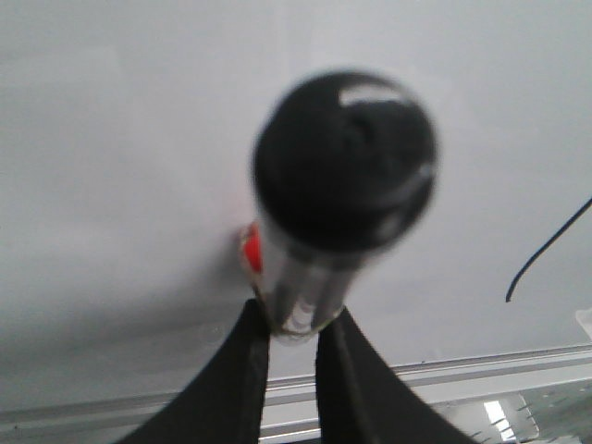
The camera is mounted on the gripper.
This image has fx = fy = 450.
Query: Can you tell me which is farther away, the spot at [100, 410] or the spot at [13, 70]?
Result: spot at [100, 410]
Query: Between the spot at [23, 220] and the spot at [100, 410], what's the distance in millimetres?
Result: 118
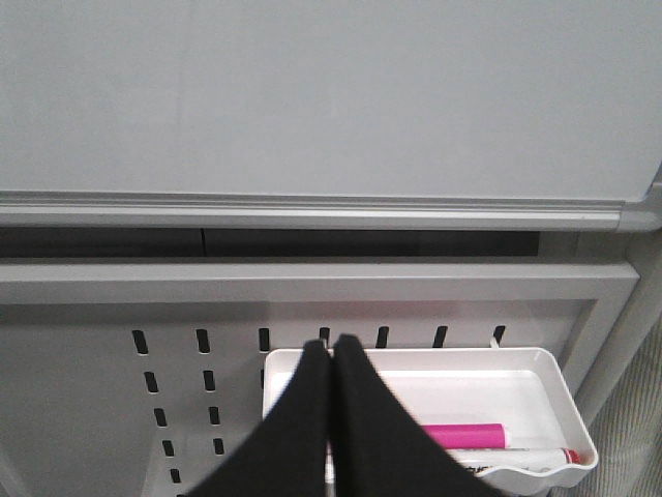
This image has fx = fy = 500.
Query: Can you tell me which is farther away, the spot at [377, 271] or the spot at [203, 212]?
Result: spot at [377, 271]
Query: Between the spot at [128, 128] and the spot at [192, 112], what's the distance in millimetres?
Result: 32
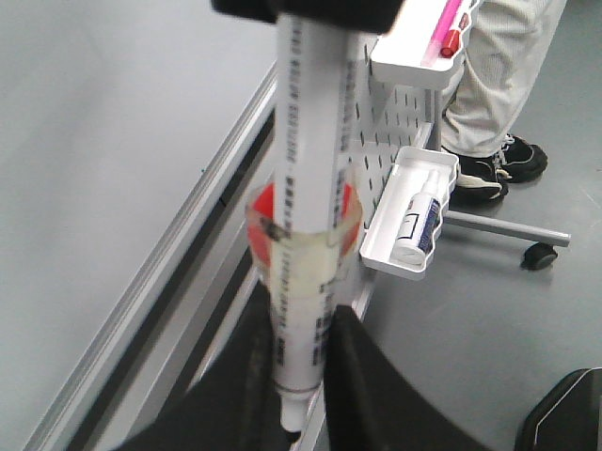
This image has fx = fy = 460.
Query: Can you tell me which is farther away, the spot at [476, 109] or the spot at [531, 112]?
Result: spot at [531, 112]
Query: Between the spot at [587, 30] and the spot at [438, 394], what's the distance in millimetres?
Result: 1244
